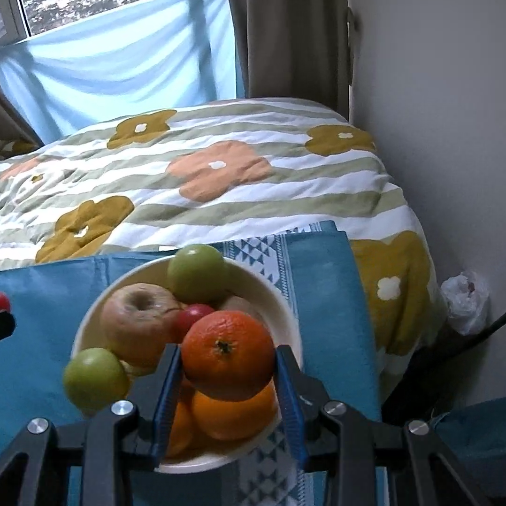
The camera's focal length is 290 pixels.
Q1. If the hand sits mid-frame, which side of it, left or right, has more room to spare because of the teal cloth near column 12, row 380?
A1. right

Q2. Is more or less of the white plastic bag near column 465, row 291 found on the photo's left half than on its right half?
A2. less

